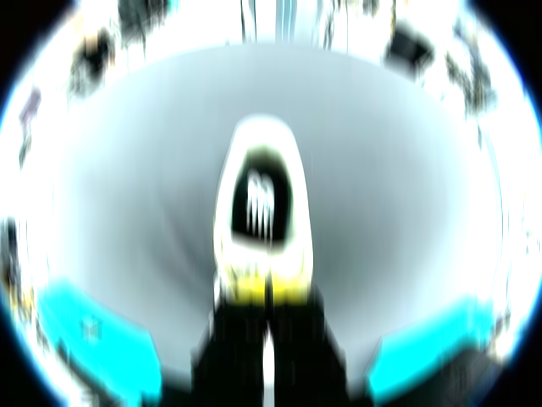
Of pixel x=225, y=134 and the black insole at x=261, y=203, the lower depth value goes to the black insole at x=261, y=203.
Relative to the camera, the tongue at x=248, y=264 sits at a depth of 0.123 m.
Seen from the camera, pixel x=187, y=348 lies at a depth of 0.199 m.
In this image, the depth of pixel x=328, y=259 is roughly 0.219 m.
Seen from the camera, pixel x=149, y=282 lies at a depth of 0.212 m.
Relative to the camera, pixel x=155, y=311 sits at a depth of 0.206 m.
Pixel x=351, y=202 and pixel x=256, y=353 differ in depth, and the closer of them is pixel x=256, y=353.
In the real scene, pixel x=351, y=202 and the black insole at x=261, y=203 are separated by 0.128 m, point to point.
